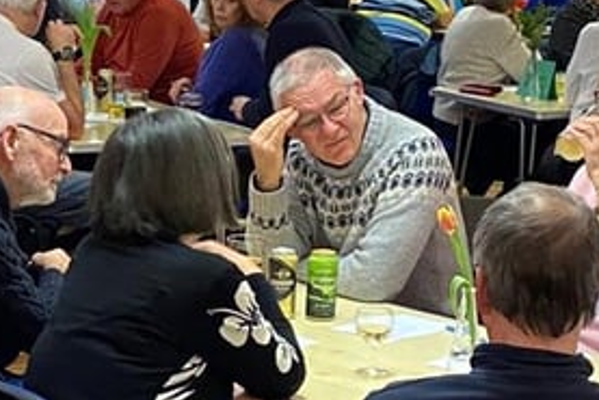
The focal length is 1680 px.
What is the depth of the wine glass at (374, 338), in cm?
340.5
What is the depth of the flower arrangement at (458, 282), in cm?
326.6
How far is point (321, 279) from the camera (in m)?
3.539
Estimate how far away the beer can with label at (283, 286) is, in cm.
365.0
